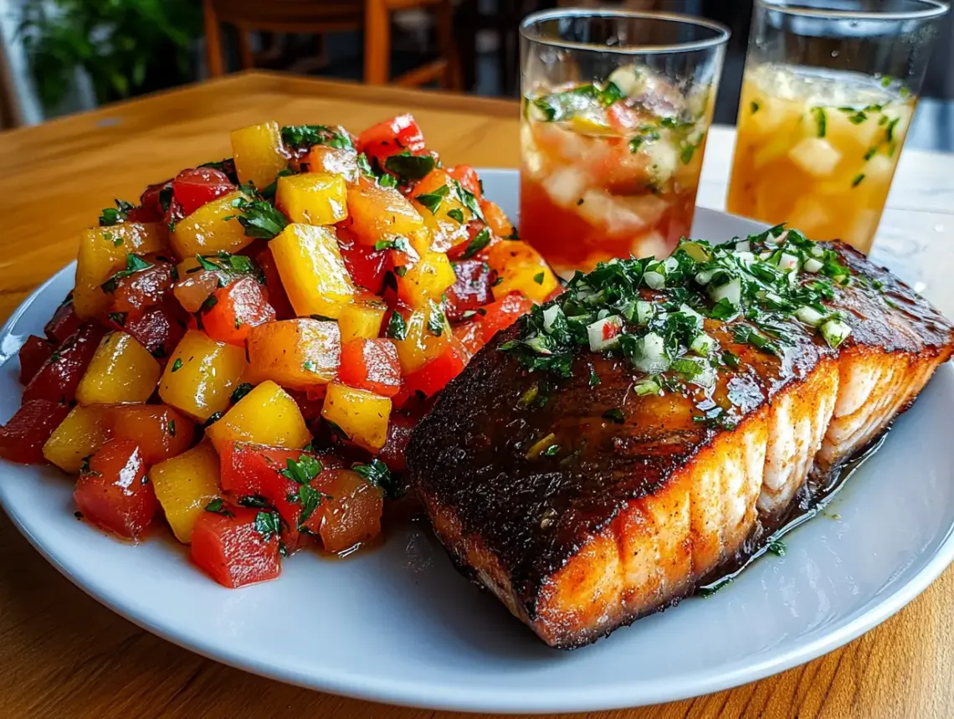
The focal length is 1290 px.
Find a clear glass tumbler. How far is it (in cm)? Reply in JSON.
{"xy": [613, 130], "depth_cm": 43.2}
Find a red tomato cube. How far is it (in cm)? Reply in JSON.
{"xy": [117, 490], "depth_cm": 31.1}
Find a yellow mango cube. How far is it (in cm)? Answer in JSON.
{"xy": [263, 419], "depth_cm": 32.4}
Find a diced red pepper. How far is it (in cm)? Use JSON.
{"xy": [267, 481], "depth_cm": 31.7}
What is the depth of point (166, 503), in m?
0.313
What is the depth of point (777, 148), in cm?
47.4
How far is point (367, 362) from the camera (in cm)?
33.7
